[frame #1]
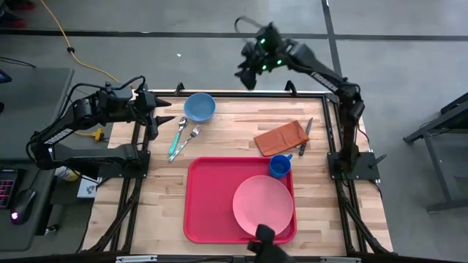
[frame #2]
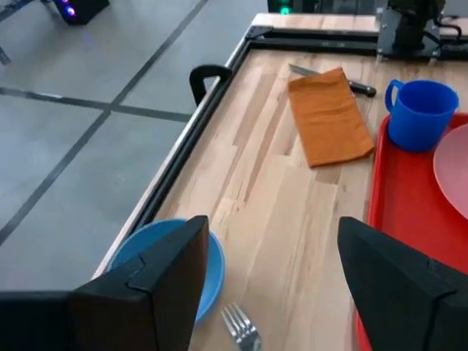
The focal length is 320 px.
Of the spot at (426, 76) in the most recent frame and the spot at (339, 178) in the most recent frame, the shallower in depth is the spot at (339, 178) in the most recent frame.
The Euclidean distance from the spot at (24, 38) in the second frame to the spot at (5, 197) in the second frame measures 2059 mm.
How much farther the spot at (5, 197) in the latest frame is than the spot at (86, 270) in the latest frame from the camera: 385 mm.
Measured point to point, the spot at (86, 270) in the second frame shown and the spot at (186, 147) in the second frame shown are 1130 mm apart.
